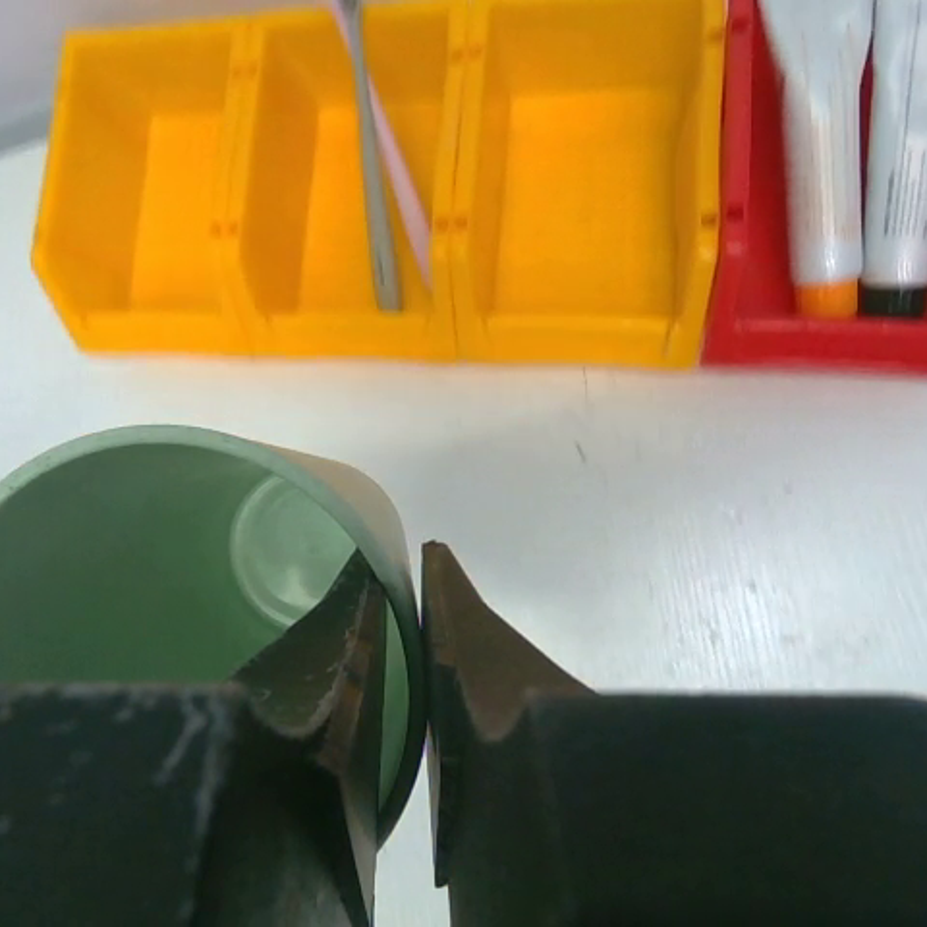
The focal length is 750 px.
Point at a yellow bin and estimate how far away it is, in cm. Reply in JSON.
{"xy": [588, 163], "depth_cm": 42.4}
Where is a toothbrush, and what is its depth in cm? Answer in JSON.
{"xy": [373, 174], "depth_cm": 40.4}
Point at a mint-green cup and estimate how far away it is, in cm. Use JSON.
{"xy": [149, 551], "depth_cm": 17.0}
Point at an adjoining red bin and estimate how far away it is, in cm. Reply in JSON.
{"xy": [754, 329], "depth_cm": 34.9}
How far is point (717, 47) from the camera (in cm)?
34.0
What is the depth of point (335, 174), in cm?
45.7
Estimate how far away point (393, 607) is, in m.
0.120
